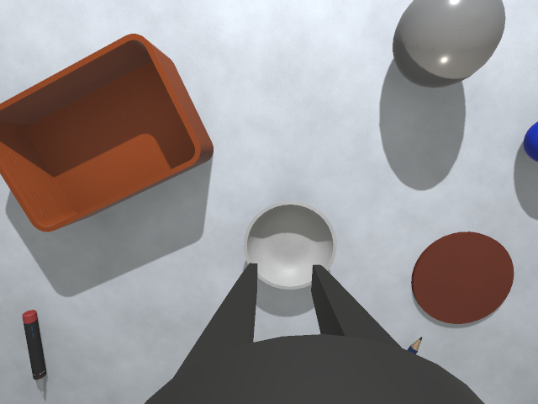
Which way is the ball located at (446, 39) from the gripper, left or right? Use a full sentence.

To bring the tool in line with the ball located at (446, 39), nudge it right.

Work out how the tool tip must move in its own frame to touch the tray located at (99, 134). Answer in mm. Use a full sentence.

The fingertips will meet the tray after a gripper-frame move of 159 mm left, 78 mm up and 115 mm forward.

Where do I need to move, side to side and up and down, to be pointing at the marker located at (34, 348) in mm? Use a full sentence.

The end effector points straight at the marker located at (34, 348) after shifting 247 mm left and 133 mm down.

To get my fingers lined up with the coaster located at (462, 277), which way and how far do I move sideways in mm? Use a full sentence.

The side-to-side move that centers the gripper on the coaster is 174 mm right.

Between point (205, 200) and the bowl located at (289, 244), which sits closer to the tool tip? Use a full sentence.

Of point (205, 200) and the bowl, the one the claw is nearest to is the bowl.

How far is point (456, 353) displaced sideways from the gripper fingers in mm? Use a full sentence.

The side-to-side move that centers the gripper on point (456, 353) is 182 mm right.

